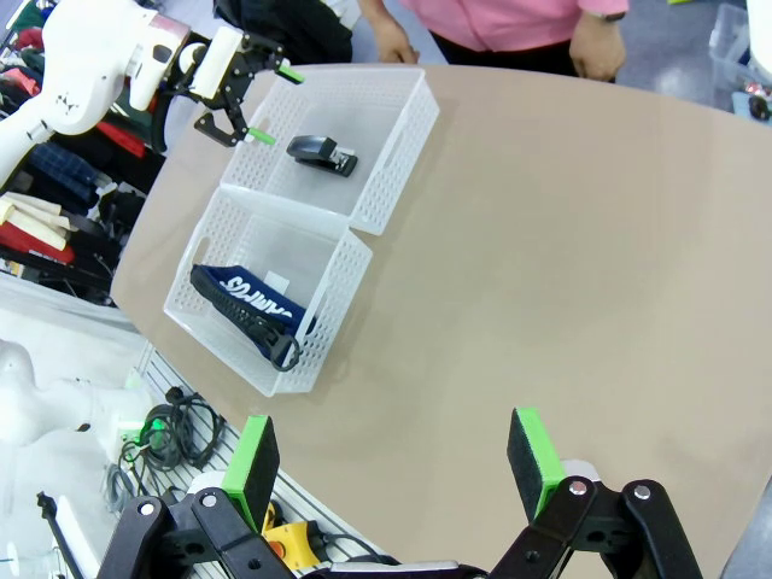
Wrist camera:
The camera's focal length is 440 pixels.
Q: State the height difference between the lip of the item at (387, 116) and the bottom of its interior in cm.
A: 7.3 centimetres.
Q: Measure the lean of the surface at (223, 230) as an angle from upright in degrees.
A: 6 degrees.
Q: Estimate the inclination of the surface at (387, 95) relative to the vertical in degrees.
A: 8 degrees.
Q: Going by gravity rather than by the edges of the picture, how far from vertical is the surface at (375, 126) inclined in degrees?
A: 89 degrees.
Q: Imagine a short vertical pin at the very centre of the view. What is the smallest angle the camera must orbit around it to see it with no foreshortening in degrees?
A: 56 degrees.
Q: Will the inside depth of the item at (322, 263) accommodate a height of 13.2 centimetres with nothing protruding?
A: No.
